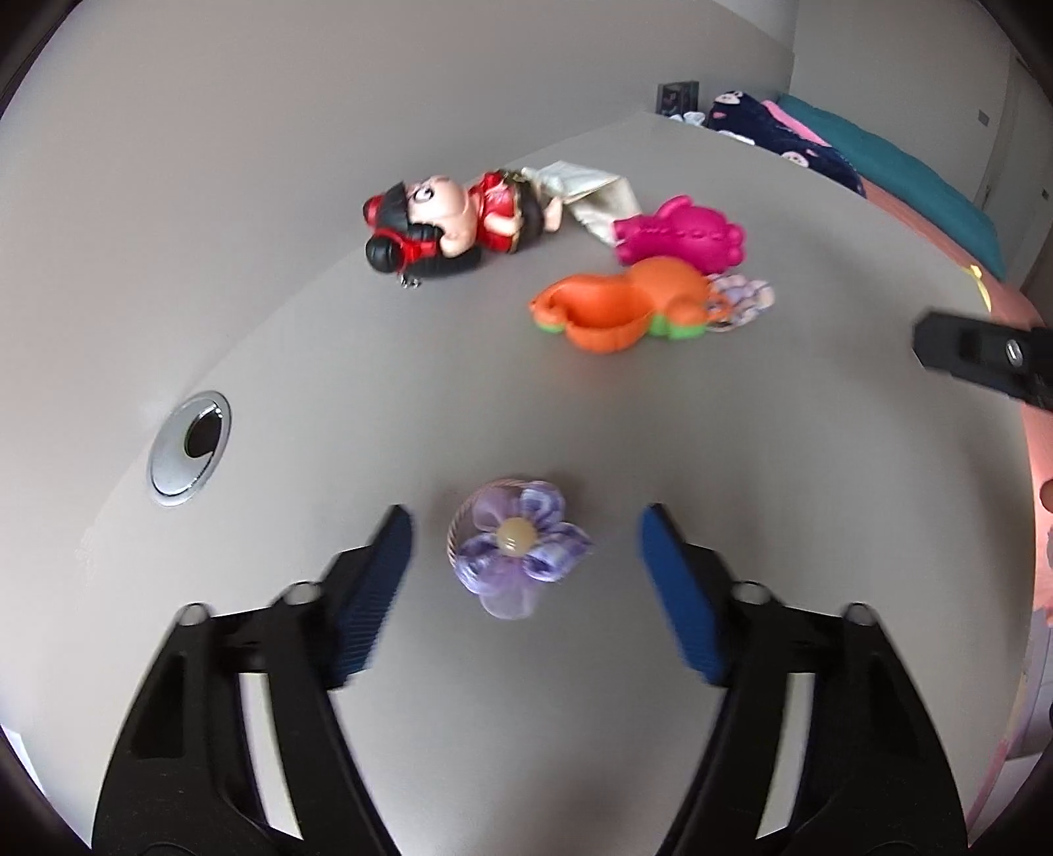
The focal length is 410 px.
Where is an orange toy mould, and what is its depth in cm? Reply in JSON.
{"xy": [616, 307], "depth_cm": 15.2}
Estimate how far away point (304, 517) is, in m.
0.128
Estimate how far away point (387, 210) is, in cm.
15.8
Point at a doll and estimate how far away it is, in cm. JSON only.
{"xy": [447, 221], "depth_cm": 16.2}
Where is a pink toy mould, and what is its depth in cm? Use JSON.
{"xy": [682, 234], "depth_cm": 16.6}
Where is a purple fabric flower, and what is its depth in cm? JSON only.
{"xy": [516, 547], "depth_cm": 10.8}
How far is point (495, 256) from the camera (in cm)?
20.5
